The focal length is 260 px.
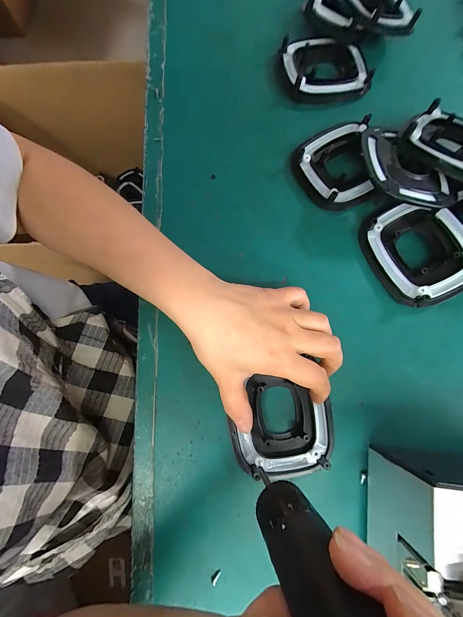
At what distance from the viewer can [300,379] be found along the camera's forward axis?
0.662ft

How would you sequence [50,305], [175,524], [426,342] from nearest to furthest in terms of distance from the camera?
1. [175,524]
2. [426,342]
3. [50,305]

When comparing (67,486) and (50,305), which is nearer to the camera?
(67,486)

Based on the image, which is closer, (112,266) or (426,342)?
(112,266)

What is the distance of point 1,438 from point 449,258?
1.421ft

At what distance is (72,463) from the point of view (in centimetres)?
27.4

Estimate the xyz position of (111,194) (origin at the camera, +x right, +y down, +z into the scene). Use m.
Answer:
(-0.110, -0.104, 0.236)

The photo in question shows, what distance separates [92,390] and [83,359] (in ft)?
0.138

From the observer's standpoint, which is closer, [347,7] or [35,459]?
[35,459]

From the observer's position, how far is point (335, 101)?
30.9 centimetres

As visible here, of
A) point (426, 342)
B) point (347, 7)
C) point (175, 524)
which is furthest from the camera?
point (347, 7)

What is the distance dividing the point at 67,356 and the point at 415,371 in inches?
15.31

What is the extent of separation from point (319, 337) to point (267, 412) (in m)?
0.089

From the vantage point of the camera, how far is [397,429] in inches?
9.43

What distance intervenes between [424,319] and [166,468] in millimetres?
290

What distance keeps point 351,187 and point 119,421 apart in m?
0.404

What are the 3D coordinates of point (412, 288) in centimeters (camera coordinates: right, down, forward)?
(18.1, -2.0, 25.7)

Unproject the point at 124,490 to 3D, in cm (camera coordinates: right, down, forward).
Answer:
(-13.9, 23.6, 33.4)

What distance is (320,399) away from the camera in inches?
8.75

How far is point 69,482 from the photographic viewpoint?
26.8 centimetres

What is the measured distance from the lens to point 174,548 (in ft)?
0.725

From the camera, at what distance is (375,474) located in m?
0.223

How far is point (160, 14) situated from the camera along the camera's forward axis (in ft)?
1.070
